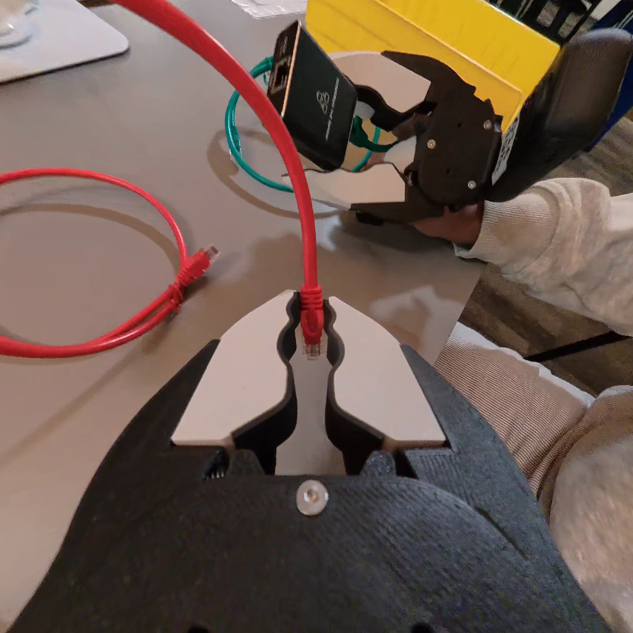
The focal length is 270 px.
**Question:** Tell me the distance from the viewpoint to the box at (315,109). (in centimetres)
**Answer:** It's about 16.1 centimetres away.

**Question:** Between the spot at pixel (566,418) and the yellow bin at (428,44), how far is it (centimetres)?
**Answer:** I'd say 44.2 centimetres.

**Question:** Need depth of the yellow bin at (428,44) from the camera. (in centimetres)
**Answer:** Estimated at 27.8 centimetres.

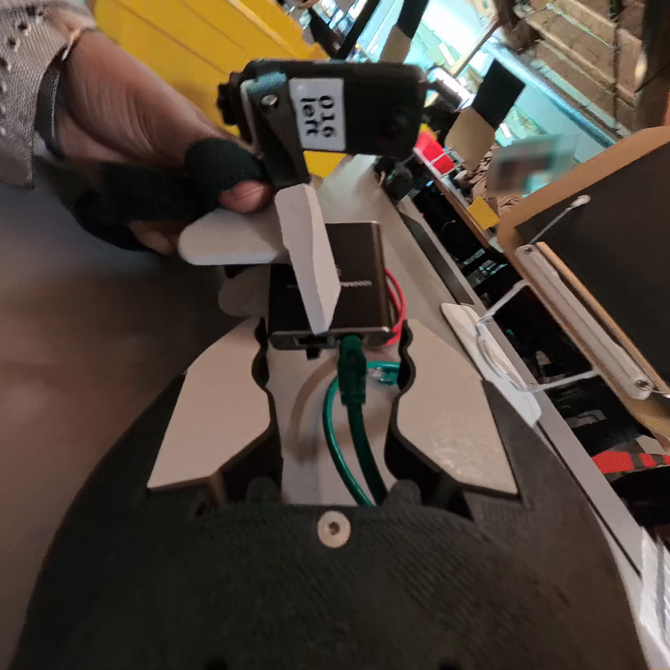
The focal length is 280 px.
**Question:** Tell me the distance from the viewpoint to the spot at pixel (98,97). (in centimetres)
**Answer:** It's about 12.1 centimetres away.

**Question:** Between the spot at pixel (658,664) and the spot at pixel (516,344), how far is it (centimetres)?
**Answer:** I'd say 363.4 centimetres.

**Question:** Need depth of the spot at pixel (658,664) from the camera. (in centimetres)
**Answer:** Estimated at 28.8 centimetres.

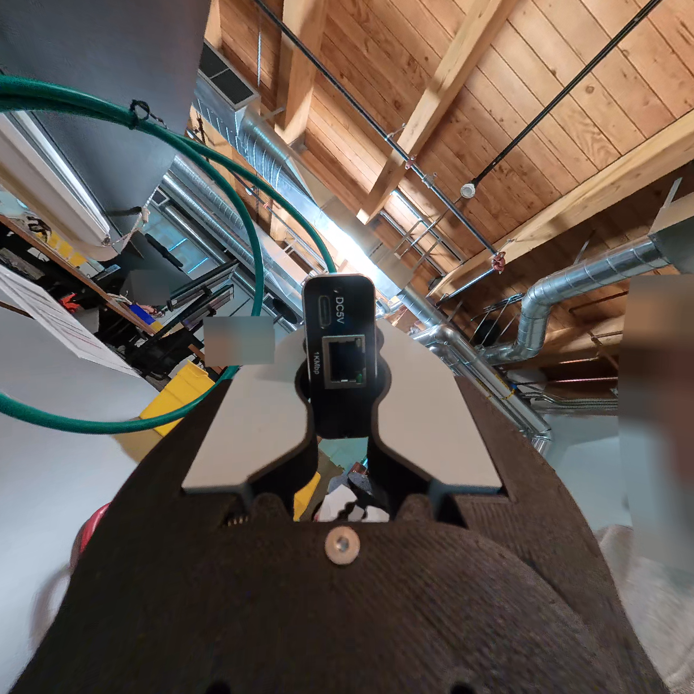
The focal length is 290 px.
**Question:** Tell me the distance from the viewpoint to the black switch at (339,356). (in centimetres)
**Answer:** It's about 9.4 centimetres away.

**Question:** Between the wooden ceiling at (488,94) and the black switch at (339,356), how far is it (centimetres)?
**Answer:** I'd say 287.2 centimetres.

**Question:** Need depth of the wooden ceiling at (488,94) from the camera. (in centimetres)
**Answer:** Estimated at 208.0 centimetres.

